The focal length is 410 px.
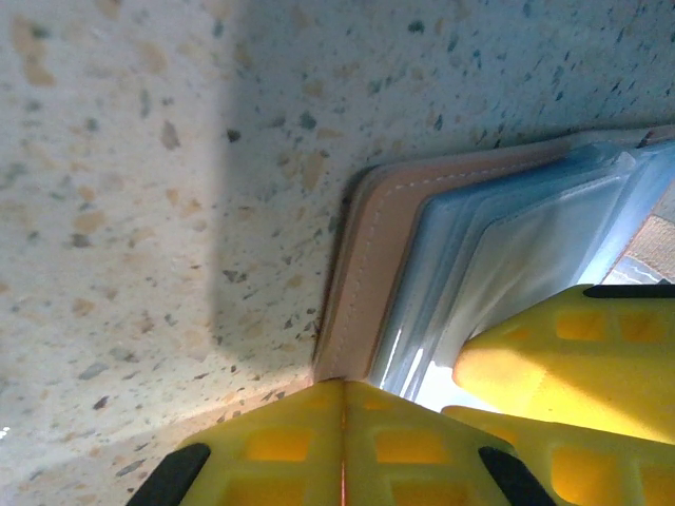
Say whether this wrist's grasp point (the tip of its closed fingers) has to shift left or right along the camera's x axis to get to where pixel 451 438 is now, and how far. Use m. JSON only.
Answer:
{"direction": "right", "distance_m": 0.017}

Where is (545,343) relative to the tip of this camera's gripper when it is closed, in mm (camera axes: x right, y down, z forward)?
(48, -13, 3)

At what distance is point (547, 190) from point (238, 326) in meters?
0.070

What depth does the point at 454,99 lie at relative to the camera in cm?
6.6

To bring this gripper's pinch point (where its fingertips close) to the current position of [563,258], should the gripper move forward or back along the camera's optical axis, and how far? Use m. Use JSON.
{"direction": "forward", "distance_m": 0.023}

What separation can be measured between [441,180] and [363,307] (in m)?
0.028

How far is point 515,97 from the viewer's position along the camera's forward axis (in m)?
0.076

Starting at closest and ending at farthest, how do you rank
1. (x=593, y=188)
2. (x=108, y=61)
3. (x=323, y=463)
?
(x=108, y=61) < (x=323, y=463) < (x=593, y=188)

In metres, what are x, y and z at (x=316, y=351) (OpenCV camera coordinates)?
(-0.004, 0.020, 0.084)

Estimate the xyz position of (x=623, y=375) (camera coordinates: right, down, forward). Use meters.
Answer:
(0.062, 0.027, 0.088)

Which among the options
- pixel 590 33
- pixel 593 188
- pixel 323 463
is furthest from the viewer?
pixel 593 188

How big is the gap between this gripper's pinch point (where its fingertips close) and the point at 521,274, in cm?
5.5

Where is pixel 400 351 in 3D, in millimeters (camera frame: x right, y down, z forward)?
(14, 22, 91)

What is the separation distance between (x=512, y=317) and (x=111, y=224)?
9.6 cm

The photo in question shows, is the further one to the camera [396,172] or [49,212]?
[396,172]

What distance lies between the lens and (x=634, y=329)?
0.095 metres

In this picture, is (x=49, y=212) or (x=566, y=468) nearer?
(x=49, y=212)

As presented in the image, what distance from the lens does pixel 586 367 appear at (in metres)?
0.091

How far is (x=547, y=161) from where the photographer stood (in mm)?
93

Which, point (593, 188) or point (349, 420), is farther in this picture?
point (593, 188)

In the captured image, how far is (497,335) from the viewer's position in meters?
0.102

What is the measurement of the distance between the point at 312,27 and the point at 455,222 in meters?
0.043

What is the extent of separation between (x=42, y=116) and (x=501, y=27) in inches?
2.47

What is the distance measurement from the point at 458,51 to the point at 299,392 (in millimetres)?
67

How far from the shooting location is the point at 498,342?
10.0 cm

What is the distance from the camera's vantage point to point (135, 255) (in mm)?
48

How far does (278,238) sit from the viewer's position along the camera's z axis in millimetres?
60
